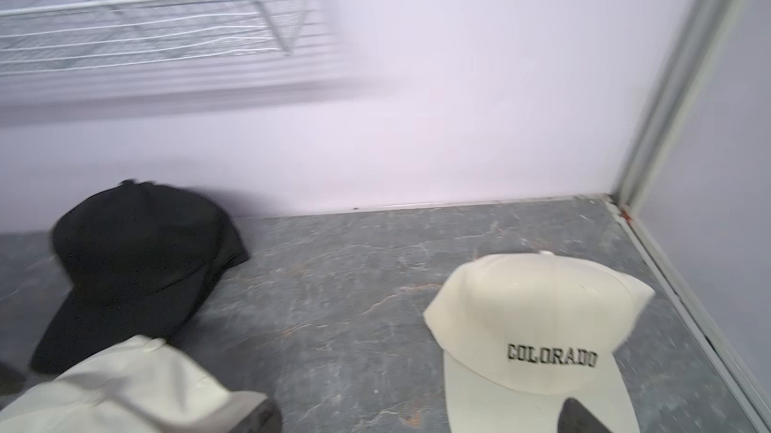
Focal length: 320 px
Swiping the black cap at pixel 146,243 toward the gripper: right or left, from the camera's view?
Answer: right
If this photo were cropped to just its right half, would most of the black cap at pixel 146,243 survive the crop?
Answer: no
